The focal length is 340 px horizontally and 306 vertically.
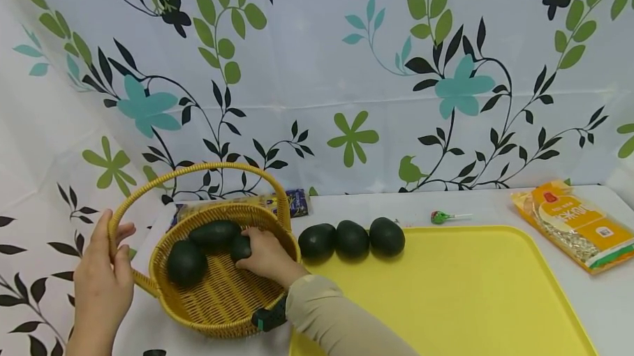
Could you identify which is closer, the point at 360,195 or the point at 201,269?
the point at 201,269

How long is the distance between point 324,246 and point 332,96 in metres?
0.301

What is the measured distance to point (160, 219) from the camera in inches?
30.41

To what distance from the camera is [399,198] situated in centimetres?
75.3

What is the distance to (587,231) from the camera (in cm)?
56.9

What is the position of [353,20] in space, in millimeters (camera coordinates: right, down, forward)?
(58, -272, 529)

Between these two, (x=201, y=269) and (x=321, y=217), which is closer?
(x=201, y=269)

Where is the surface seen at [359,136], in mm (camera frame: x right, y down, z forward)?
(85, -90, 663)

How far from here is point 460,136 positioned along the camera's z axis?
0.661m

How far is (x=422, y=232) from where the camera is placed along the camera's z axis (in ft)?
2.102

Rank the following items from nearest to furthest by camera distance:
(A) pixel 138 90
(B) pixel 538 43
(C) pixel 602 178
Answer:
(B) pixel 538 43 < (A) pixel 138 90 < (C) pixel 602 178

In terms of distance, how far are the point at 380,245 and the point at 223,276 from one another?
0.956 feet

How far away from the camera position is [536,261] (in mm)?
553

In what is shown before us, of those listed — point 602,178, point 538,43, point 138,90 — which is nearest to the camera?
point 538,43

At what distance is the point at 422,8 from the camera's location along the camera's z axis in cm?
51.1

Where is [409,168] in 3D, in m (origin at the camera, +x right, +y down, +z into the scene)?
(0.199, -0.023, 0.714)

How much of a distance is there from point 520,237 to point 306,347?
0.442 m

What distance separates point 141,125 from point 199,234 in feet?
0.824

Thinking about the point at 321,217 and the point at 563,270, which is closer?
the point at 563,270

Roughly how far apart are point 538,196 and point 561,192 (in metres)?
0.058

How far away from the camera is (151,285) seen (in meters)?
0.520

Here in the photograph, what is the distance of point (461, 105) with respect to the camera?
2.031 ft

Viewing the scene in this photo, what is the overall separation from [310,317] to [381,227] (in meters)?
0.252
